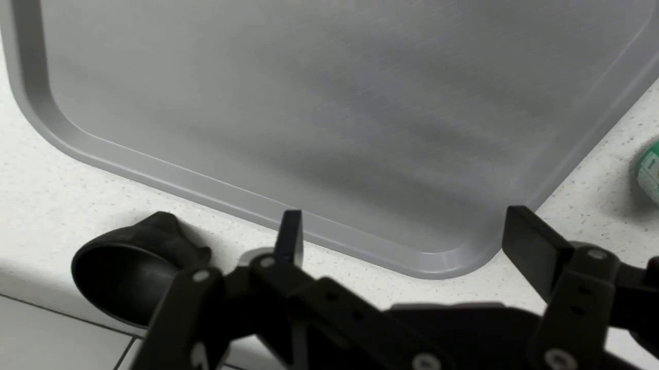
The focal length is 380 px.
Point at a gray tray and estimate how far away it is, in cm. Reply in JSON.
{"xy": [394, 116], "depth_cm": 28.1}
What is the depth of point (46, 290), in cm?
47.4
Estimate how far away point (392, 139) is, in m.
0.292
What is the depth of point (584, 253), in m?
0.114
